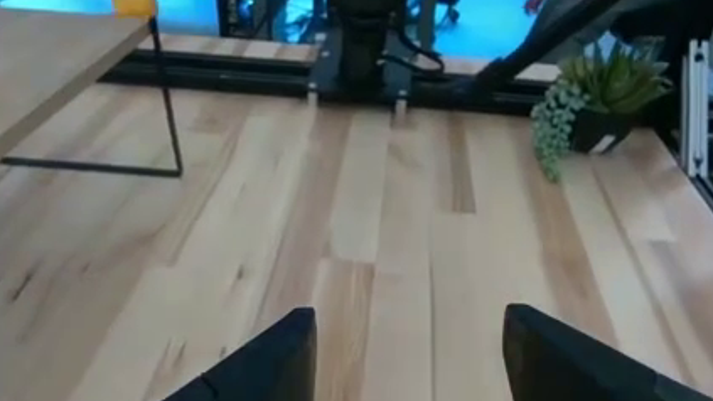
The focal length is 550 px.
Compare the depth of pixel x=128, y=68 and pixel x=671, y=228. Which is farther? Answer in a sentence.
The more distant is pixel x=128, y=68.
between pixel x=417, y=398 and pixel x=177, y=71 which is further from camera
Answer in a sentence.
Pixel x=177, y=71, it's more distant.
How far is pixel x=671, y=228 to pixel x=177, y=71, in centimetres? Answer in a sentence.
I'd say 59.2cm.
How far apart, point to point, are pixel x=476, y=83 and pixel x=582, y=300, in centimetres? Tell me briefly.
Looks like 34.9cm.
